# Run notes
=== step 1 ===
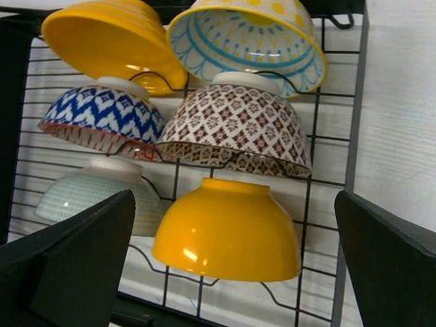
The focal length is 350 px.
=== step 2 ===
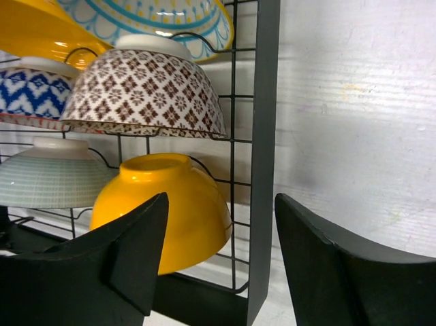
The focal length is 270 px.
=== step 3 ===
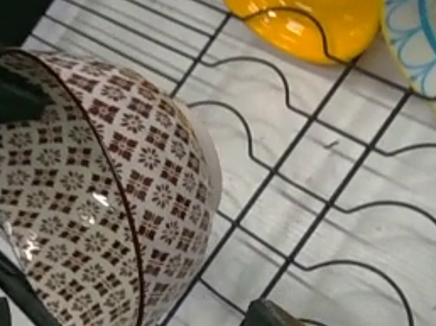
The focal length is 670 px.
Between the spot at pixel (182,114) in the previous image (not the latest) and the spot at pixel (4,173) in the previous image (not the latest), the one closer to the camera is the spot at pixel (182,114) in the previous image (not the latest).
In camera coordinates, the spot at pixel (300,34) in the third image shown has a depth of 403 mm.
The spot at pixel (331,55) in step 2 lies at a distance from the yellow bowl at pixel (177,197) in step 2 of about 155 mm.
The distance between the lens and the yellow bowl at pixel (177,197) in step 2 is 175 mm.
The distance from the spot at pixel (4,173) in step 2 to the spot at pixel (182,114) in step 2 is 189 mm.
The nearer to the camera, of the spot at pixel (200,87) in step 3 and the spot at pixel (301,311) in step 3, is the spot at pixel (301,311) in step 3.
